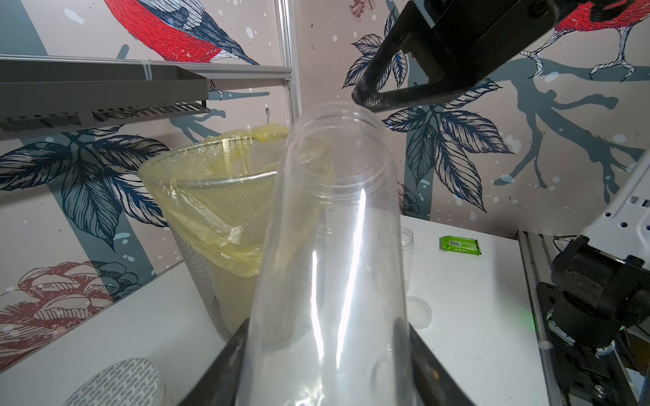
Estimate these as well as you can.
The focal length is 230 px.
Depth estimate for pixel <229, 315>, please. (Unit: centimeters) 34.0
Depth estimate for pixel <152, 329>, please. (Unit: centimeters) 41.5
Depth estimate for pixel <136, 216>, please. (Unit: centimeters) 52.7
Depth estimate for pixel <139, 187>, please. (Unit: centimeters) 52.5
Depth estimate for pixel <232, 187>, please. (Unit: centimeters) 23.6
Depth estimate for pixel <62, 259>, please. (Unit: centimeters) 43.5
